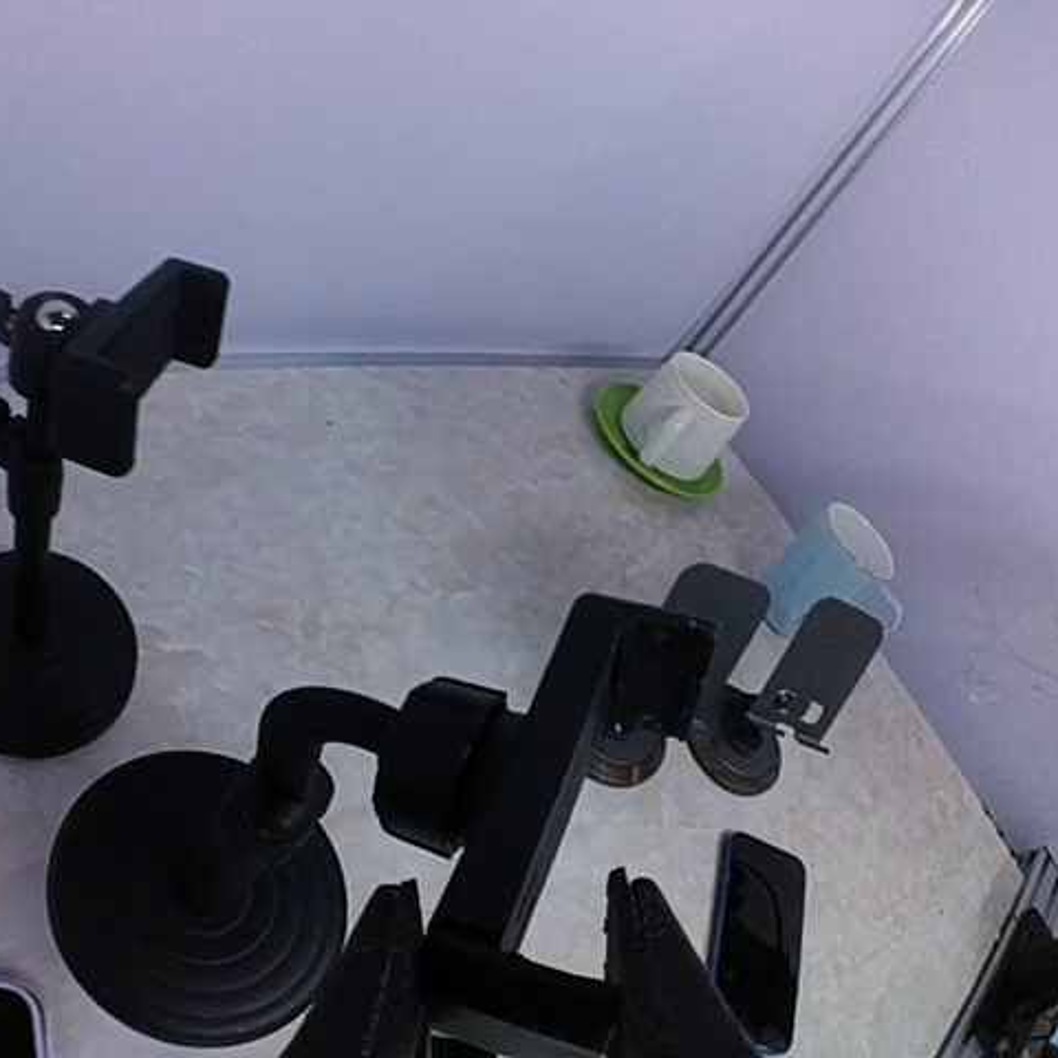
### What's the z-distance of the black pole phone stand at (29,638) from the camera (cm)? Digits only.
31.9

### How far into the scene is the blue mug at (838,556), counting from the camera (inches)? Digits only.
23.1

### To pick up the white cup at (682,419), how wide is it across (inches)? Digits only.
3.7

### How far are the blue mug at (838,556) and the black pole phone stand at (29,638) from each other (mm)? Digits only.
561

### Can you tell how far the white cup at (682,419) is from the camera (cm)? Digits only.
66.4

